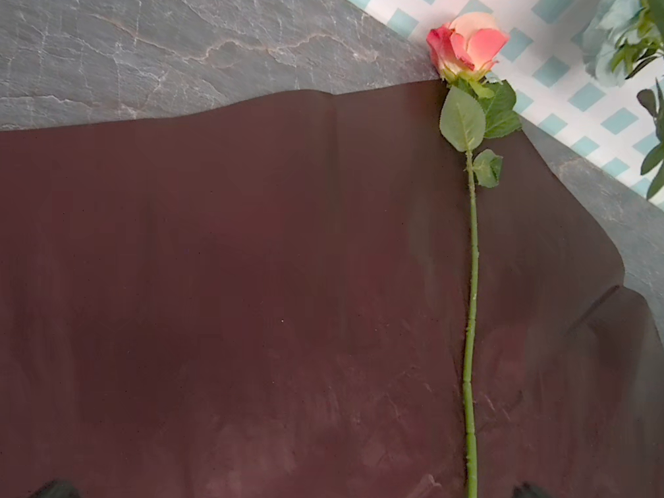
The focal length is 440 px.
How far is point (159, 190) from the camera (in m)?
0.273
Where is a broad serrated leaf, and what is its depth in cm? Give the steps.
Pixel: (462, 123)
Edges: (453, 146), (473, 97)
Apparent size = sqrt((473 - 453)^2 + (146 - 97)^2) = 53 px
Real size: about 4.8 cm
Distance = focal length * real size / apparent size = 440 * 4.8 / 53 = 39.8 cm
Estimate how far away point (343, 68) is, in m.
0.406
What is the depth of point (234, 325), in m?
0.259
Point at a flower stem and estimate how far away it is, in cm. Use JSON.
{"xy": [470, 427], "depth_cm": 30.1}
